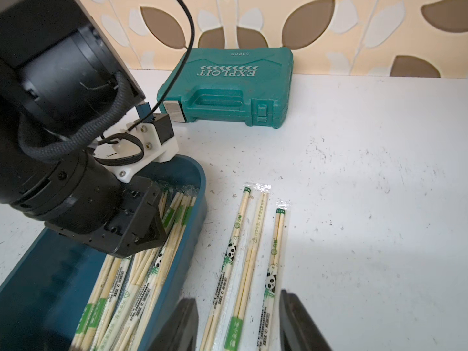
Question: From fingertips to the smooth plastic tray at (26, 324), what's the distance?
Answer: My estimate: 0.273 metres.

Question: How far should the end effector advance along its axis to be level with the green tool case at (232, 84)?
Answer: 0.379 metres.

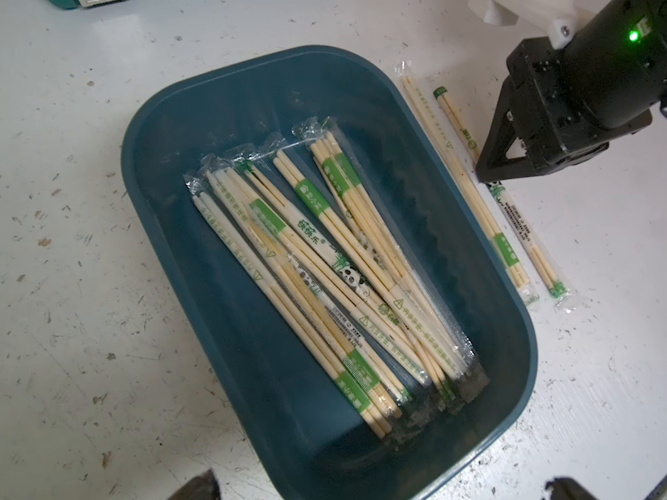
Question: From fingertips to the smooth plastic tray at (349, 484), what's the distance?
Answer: My estimate: 0.121 metres.

